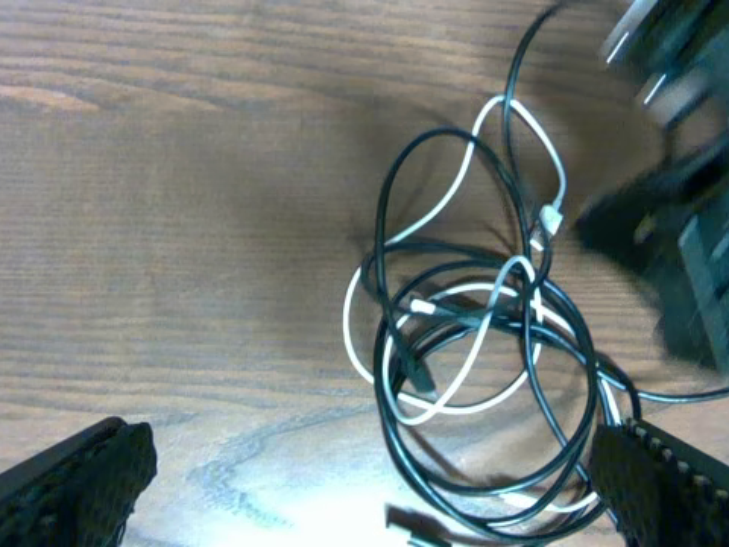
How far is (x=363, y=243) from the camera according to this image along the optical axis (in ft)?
0.968

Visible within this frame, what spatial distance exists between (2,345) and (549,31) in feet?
1.277

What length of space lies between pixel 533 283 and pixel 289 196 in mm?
153

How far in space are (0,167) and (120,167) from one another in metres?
0.068

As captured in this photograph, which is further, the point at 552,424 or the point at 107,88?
the point at 107,88

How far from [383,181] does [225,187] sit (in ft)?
0.312

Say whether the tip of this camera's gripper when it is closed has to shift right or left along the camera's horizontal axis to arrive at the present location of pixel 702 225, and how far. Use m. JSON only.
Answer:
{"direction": "right", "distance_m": 0.108}

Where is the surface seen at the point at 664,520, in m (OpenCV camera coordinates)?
(0.045, 0.037, 0.073)

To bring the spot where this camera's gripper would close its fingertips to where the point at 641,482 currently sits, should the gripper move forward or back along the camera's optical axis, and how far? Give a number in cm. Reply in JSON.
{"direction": "back", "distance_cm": 1.9}

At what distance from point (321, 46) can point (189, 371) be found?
21.8 centimetres

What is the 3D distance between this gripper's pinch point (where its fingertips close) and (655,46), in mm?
161

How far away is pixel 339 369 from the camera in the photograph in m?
0.279

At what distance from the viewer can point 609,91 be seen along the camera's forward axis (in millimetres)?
327

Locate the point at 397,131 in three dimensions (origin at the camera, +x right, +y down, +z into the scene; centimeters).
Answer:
(2.1, -9.0, 31.2)

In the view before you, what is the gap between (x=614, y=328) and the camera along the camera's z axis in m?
0.293

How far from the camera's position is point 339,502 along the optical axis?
0.264m

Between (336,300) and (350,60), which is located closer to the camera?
(336,300)

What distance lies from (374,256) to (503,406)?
114mm

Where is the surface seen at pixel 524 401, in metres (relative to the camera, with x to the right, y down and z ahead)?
(0.092, 0.074, 0.281)

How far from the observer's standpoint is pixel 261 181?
0.982 ft

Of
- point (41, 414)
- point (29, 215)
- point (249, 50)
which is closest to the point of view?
point (41, 414)

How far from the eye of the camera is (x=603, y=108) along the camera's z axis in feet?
1.064

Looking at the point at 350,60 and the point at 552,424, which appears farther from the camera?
the point at 350,60

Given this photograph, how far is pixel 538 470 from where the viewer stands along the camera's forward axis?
27.3cm

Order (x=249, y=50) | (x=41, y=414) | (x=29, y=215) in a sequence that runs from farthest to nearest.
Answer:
1. (x=249, y=50)
2. (x=29, y=215)
3. (x=41, y=414)

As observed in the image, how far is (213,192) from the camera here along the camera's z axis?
0.971 ft

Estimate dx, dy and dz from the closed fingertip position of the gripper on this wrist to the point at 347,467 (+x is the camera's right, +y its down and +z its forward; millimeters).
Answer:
(-11, 71, 173)
